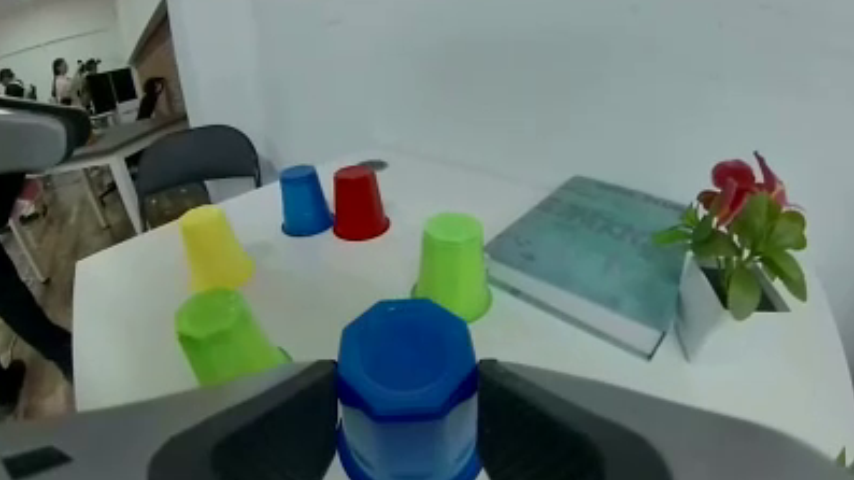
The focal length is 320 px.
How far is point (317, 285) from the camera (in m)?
0.319
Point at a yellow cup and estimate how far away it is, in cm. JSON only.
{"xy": [218, 261], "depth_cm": 30.0}
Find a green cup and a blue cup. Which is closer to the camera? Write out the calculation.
Green cup: at (452, 276), depth ~ 24.8 cm
Blue cup: at (304, 203), depth ~ 39.0 cm
Comparison: 24.8 < 39.0
Answer: green cup
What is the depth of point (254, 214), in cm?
46.7
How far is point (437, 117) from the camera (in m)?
0.587
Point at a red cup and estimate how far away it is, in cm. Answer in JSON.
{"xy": [358, 199], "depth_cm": 37.4}
